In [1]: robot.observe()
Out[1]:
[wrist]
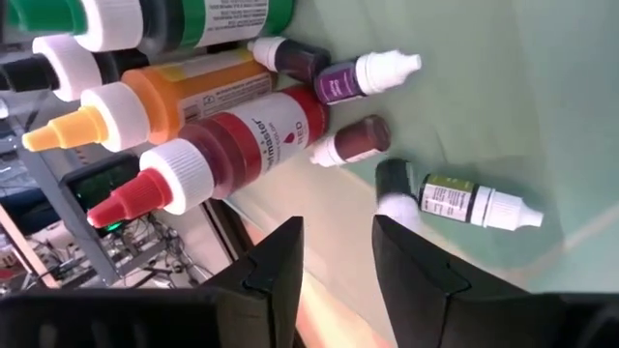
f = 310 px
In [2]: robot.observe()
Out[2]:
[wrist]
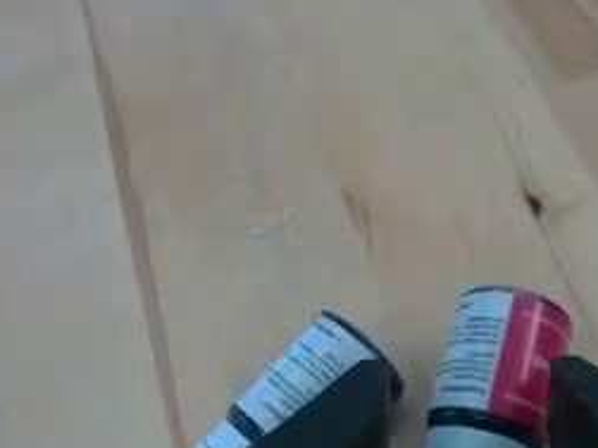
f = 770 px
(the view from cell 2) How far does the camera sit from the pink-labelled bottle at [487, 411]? roughly 107 millimeters
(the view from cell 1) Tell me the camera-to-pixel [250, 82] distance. roughly 168 millimeters
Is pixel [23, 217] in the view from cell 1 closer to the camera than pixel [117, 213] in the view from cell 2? no
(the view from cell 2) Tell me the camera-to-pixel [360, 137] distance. roughly 164 millimeters
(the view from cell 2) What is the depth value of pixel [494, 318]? roughly 114 millimeters
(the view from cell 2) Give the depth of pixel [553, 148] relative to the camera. roughly 150 millimeters
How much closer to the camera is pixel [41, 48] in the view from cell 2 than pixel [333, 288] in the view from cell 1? 45 millimeters
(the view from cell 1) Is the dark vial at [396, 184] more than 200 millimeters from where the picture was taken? no
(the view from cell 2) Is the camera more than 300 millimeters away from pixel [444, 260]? no
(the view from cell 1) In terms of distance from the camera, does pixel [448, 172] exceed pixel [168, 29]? yes
